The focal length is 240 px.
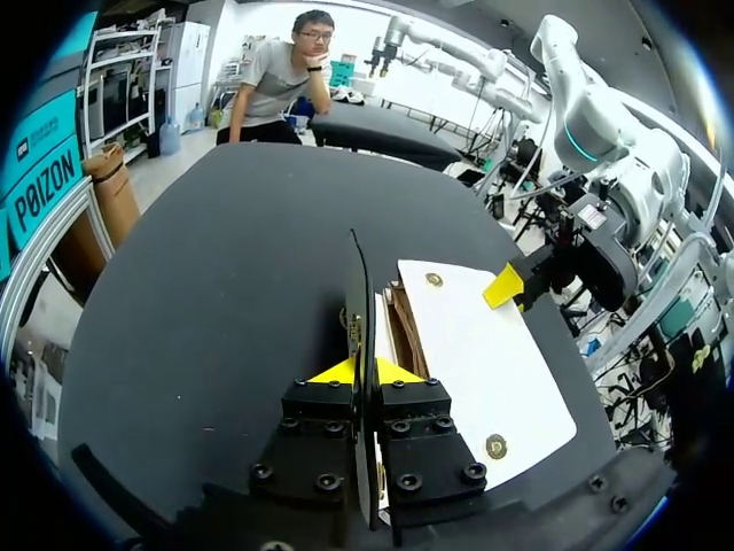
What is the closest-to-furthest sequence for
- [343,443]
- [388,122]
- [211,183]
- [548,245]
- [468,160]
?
1. [343,443]
2. [548,245]
3. [211,183]
4. [388,122]
5. [468,160]

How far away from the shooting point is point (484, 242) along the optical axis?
41.3cm

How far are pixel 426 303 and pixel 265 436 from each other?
160 mm

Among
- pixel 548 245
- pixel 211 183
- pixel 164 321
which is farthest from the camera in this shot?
pixel 211 183

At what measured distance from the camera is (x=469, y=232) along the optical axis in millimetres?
423

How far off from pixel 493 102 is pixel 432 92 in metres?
3.362

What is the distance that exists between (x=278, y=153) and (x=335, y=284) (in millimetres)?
403

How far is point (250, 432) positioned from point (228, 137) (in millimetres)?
1289

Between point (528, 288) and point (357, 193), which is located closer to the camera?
point (528, 288)

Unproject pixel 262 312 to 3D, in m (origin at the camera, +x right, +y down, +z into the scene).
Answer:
(-0.096, 0.036, 0.207)

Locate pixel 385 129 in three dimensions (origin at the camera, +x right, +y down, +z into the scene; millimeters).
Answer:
(88, -655, 965)

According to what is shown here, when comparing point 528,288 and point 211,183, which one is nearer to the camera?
point 528,288

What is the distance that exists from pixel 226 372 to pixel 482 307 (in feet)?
0.747

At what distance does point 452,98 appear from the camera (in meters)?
3.601

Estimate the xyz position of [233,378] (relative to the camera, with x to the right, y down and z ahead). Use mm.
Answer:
(-105, 83, 158)

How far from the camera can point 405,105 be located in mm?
3931

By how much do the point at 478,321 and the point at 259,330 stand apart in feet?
0.617

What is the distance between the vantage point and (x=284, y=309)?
0.712 ft

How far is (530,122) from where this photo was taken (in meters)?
1.221

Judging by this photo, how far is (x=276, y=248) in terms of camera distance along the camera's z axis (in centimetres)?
27.0

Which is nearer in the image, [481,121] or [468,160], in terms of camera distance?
[481,121]

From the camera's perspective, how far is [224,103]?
1.048m

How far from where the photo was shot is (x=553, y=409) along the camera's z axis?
125 mm
